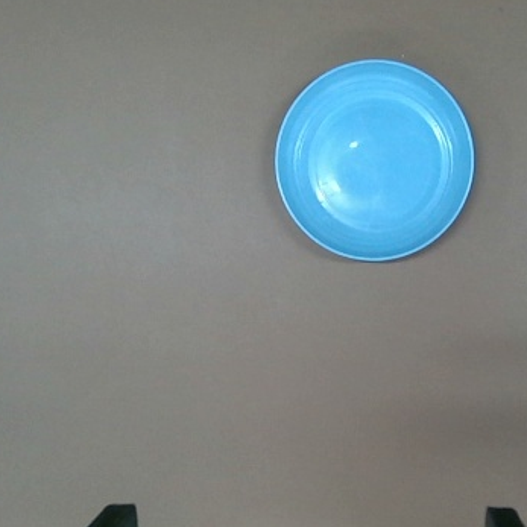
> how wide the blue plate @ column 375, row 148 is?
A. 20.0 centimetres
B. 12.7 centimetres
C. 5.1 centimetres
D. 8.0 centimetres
A
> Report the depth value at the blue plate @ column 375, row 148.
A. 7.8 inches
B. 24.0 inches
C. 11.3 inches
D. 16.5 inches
B
